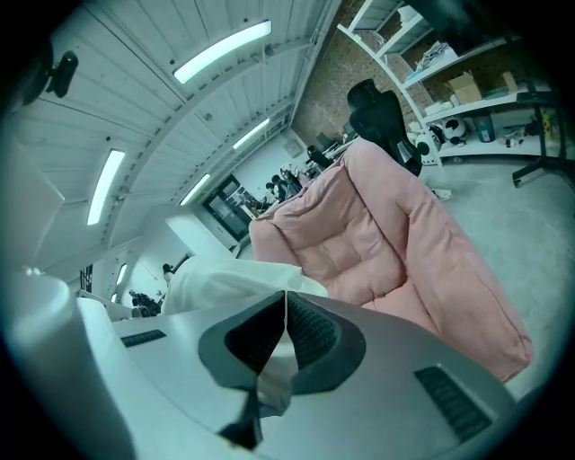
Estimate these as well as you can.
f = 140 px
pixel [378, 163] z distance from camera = 34 centimetres
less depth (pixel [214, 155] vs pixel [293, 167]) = pixel [293, 167]
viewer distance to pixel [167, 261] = 287 centimetres
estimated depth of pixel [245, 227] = 449 centimetres
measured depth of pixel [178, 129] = 165 centimetres
